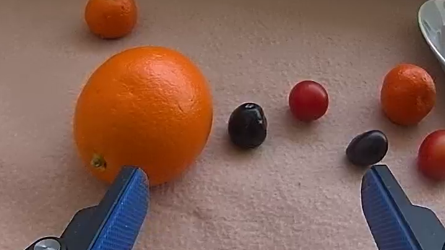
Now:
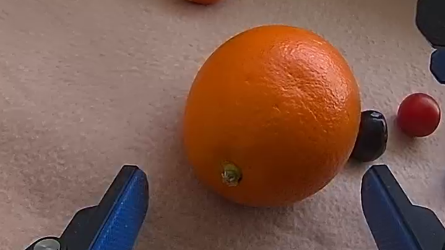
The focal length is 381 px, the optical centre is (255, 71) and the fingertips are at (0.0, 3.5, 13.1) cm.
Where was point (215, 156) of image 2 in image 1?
[86, 151]
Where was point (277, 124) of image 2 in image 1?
[114, 120]
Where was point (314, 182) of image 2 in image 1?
[163, 165]
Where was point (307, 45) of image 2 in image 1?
[144, 59]
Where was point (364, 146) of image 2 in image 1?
[248, 135]
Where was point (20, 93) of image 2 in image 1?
out of view
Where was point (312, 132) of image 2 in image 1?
[143, 123]
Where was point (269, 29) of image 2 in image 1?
[127, 51]
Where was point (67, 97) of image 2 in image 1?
[7, 126]
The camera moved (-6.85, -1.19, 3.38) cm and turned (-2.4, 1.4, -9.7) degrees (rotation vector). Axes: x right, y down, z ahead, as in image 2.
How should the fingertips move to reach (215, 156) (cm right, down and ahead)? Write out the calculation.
Match in image 1: (86, 151)
Lens distortion: too large to triangulate
Estimated depth ≈ 11.6 cm
Right of the camera = (x - centre x) * depth / focal length = (215 - 255) * 11.6 / 381 = -1.2 cm
Down from the camera = (y - centre y) * depth / focal length = (156 - 71) * 11.6 / 381 = 2.6 cm
Offset = (right, down, depth) - fingertips = (-1.2, 2.6, 11.6) - (0.0, 3.5, 13.1) = (-1.2, -0.9, -1.5) cm
Between the fingers? maybe
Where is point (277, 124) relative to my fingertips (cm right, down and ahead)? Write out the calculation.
Match in image 1: (114, 120)
Lens distortion: small
With the camera's turn undone = (114, 120) rotated by (2.4, -1.4, 9.7) degrees = (99, 79)
Shift in x = 99 - 277 = -178 px
Pixels from centre = 99 - 255 = -156 px
Depth = (focal length * move right - pixels from centre * move ahead) / shift = (381 * (-6.85) - (-156) * 3.38) / (-178) = (-2609.85 - (-527.28)) / (-178) = -2082.57 / (-178) = 11.7 cm
Right of the camera = (x - centre x) * depth / focal length = (277 - 255) * 11.7 / 381 = 0.7 cm
Down from the camera = (y - centre y) * depth / focal length = (124 - 71) * 11.7 / 381 = 1.6 cm
Offset = (right, down, depth) - fingertips = (0.7, 1.6, 11.7) - (0.0, 3.5, 13.1) = (0.7, -1.9, -1.4) cm
Between the fingers? no
